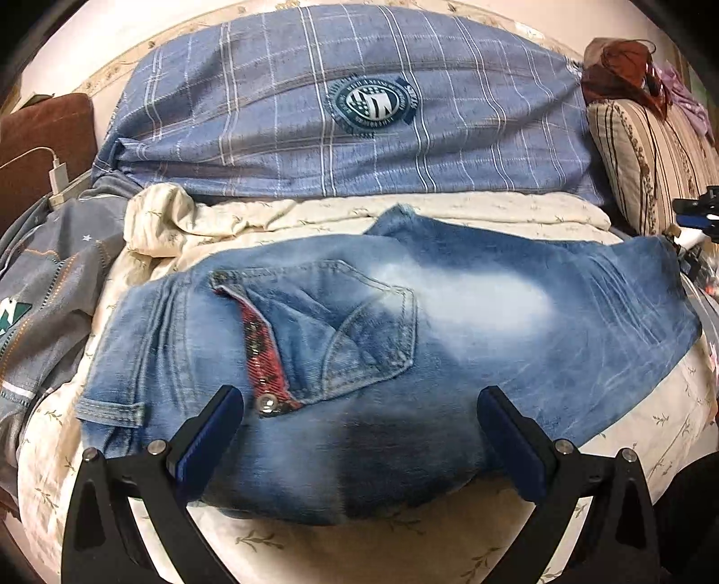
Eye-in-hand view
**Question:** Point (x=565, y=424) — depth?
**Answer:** 12.4 centimeters

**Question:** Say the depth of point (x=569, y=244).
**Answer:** 25.5 centimeters

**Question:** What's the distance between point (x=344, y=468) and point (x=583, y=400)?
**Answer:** 16.6 centimeters

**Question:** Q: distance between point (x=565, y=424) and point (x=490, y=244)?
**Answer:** 17.0 centimeters

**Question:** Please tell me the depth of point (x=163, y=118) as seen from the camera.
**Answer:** 31.3 centimeters

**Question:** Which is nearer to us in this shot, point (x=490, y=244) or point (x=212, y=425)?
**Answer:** Point (x=212, y=425)

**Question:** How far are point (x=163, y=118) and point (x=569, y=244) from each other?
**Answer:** 66.8 centimeters

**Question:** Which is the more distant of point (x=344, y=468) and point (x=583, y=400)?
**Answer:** Point (x=583, y=400)

